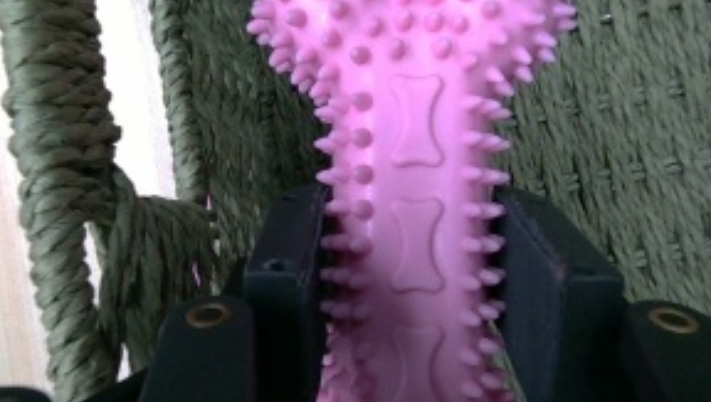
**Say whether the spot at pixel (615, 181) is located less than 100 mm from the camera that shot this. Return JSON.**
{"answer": false}

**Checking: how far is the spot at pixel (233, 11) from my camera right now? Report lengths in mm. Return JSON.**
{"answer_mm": 172}

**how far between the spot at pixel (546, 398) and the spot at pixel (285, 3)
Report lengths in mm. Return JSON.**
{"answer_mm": 69}

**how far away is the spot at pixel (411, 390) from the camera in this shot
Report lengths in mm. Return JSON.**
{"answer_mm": 75}

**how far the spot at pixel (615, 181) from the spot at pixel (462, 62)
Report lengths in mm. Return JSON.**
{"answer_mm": 117}

